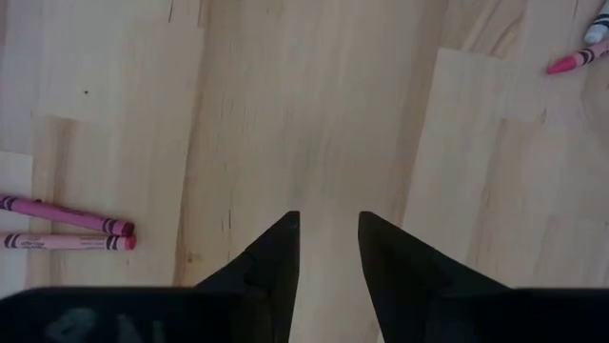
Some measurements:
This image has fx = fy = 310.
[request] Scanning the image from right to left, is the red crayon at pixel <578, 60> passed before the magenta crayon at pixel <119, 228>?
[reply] yes
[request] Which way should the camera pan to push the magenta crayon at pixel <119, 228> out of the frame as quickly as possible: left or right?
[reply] right
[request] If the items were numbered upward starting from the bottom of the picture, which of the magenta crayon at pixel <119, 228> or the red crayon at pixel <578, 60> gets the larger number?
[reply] the red crayon
